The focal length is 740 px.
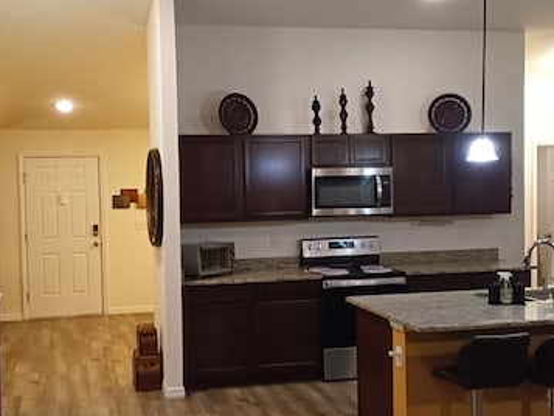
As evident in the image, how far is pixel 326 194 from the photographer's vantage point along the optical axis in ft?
20.3

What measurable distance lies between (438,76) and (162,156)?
275 cm

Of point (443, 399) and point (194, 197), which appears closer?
point (443, 399)

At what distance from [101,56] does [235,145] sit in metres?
1.60

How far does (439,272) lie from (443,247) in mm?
710

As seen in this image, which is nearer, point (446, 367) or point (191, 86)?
point (446, 367)

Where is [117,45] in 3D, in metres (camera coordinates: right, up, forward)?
(-1.38, 1.40, 6.36)

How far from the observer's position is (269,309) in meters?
5.80

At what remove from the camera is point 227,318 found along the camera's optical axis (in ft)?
18.8

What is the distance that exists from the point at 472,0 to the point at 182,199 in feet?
9.21

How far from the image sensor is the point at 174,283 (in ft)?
17.8

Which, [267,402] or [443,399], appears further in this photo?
[267,402]

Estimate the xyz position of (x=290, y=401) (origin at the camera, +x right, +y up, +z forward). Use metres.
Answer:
(0.10, -1.41, 5.39)

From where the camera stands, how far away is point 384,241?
21.8 ft

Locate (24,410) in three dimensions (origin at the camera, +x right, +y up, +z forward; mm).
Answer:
(-1806, -1445, 5192)

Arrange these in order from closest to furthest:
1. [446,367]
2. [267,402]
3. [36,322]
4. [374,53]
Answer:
1. [446,367]
2. [267,402]
3. [374,53]
4. [36,322]

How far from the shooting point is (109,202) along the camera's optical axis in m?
8.91

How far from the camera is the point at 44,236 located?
8724 millimetres

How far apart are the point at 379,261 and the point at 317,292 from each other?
0.90m

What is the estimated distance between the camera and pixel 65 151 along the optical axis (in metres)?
8.76

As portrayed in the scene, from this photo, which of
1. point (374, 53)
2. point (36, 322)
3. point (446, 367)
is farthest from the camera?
point (36, 322)

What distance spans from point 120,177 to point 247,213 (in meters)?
3.38

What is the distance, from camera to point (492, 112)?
6.82m
